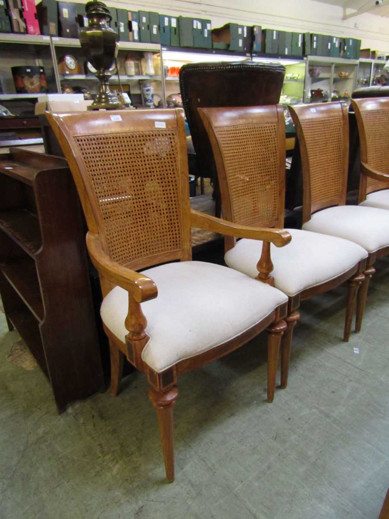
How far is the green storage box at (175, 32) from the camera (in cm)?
398.6
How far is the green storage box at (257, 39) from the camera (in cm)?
473.6
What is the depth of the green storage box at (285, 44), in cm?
506.6
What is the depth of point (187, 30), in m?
4.047
